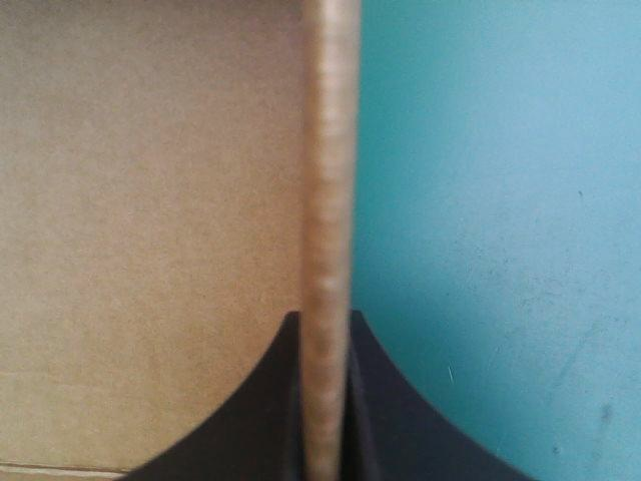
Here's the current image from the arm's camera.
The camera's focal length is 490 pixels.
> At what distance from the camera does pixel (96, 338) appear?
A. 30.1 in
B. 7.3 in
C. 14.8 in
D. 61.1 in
B. 7.3 in
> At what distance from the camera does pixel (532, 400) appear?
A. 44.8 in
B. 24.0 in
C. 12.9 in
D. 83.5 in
C. 12.9 in
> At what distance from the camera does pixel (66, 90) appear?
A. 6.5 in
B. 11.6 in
A. 6.5 in
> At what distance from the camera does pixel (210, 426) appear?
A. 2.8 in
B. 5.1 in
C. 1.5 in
A. 2.8 in
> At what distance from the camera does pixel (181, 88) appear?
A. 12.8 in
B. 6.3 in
B. 6.3 in
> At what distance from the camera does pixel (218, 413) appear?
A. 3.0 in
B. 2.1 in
A. 3.0 in
